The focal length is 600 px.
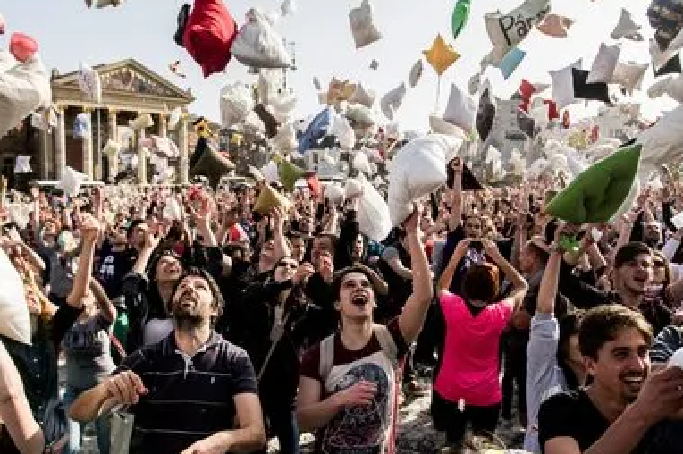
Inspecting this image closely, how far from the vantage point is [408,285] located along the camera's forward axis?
529 cm

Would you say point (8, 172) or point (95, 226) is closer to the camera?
point (95, 226)

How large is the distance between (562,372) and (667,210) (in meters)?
8.80

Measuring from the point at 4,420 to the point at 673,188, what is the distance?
12.3m

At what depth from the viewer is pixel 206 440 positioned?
2.22 metres

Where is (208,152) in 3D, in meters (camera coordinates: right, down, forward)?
(-1.64, -0.92, 7.39)

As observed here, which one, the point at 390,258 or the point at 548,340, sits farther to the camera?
the point at 390,258

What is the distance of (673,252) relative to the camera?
6.05 m

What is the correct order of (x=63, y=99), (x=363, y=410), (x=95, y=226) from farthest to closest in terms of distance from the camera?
(x=63, y=99)
(x=95, y=226)
(x=363, y=410)

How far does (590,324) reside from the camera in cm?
215

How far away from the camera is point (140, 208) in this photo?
44.7ft

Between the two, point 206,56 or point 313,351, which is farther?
point 206,56

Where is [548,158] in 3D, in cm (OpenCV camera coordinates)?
(503, -168, 1479)

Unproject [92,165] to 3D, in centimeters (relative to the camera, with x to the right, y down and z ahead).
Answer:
(-1977, -489, 4733)

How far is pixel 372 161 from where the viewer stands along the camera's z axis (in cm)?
1593

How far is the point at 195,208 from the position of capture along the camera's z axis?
508cm

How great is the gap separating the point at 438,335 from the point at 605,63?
6.63m

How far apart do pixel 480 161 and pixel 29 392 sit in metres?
12.0

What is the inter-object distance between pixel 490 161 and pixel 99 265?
1121 centimetres

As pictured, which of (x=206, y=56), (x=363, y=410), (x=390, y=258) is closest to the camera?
(x=363, y=410)

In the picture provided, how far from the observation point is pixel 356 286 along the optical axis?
2817 mm

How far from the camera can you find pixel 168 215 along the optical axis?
26.3 ft

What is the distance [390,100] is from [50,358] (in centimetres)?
1102
